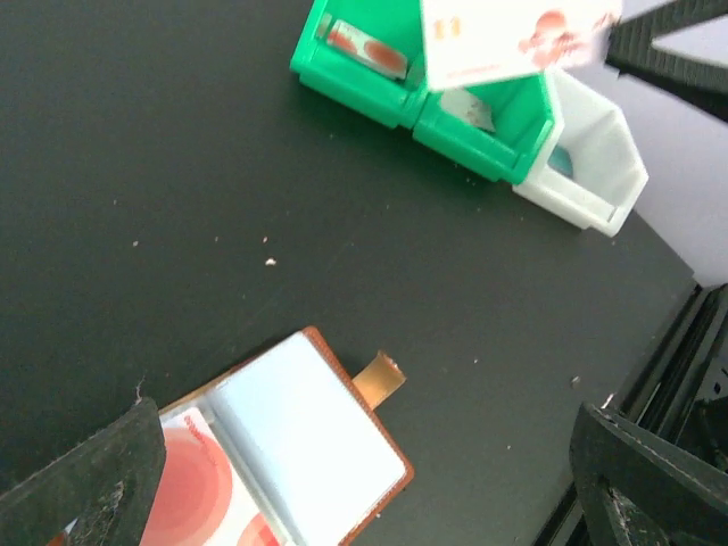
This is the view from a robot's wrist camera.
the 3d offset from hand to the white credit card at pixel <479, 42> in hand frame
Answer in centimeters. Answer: right by 5.0cm, up by 8.0cm, forward by 15.9cm
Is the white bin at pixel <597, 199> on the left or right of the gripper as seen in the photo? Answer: right
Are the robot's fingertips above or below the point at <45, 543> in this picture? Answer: above
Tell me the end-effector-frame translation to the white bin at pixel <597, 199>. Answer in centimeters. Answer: right by 22.7cm, down by 5.1cm, forward by 36.2cm
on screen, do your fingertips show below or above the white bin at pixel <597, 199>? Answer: below
